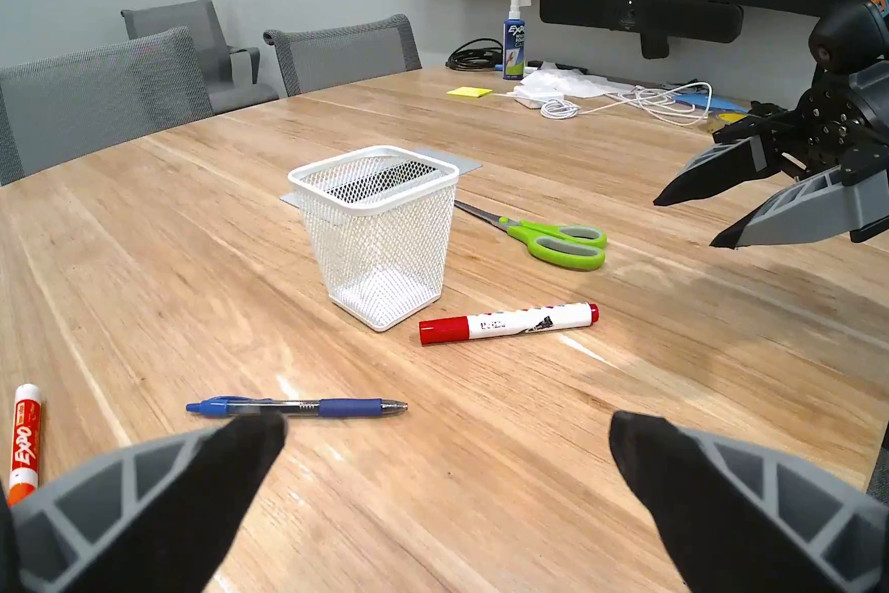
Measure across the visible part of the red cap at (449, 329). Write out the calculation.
True span ≈ 3.6 cm
Endpoints: (419, 333), (468, 327)
Span in pixels = sqrt((468 - 419)^2 + (333 - 327)^2) = 49 px
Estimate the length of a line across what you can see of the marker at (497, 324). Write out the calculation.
True span ≈ 13.5 cm
Endpoints: (419, 333), (598, 313)
Span in pixels = sqrt((598 - 419)^2 + (333 - 313)^2) = 180 px
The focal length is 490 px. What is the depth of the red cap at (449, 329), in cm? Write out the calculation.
Depth = focal length * true span / span in pixels = 490 * 3.6 / 49 = 36.0 cm
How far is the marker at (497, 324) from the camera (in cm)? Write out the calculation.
Depth = focal length * true span / span in pixels = 490 * 13.5 / 180 = 36.8 cm
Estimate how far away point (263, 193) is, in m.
0.61
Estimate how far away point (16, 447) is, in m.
0.26
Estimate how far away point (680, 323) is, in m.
0.38
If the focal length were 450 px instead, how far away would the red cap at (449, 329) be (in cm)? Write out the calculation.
Depth = focal length * true span / span in pixels = 450 * 3.6 / 49 = 33.1 cm
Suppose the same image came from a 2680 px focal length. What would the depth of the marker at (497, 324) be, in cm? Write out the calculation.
Depth = focal length * true span / span in pixels = 2680 * 13.5 / 180 = 201.0 cm
